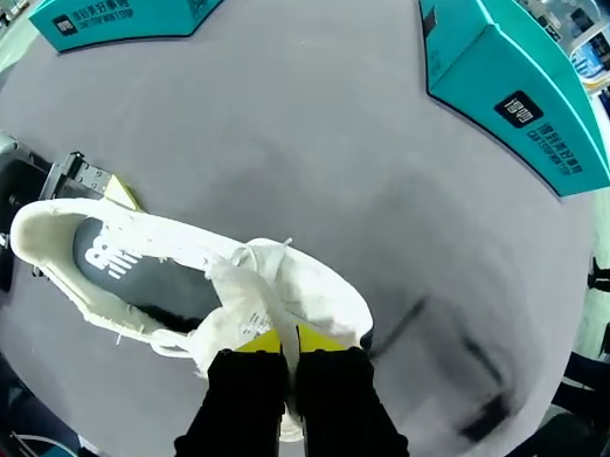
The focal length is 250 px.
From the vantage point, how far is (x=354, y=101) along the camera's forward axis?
0.792ft

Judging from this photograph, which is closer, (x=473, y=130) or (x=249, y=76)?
(x=249, y=76)

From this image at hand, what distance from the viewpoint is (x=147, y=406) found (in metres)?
0.18

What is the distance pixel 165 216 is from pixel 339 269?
171 millimetres

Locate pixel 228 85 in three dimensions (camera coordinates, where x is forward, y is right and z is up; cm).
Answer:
(22.9, -8.1, 15.6)

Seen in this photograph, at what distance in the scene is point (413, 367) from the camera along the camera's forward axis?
217 mm

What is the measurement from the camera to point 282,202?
222 millimetres

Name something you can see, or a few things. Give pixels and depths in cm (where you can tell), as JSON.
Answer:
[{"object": "dark insole", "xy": [129, 261], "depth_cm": 16.6}, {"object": "shoe tongue", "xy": [243, 304]}]

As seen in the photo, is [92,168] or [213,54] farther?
[213,54]

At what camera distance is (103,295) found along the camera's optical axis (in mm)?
152

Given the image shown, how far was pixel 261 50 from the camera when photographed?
23.8 cm

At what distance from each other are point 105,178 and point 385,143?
27.4 centimetres

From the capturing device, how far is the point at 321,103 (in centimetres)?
23.7

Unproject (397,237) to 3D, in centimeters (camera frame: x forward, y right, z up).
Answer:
(23.0, 9.1, -0.9)

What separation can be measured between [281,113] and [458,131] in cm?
22.1

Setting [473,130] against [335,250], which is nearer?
[335,250]

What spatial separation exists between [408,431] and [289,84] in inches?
16.92

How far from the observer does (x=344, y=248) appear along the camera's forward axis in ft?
0.73
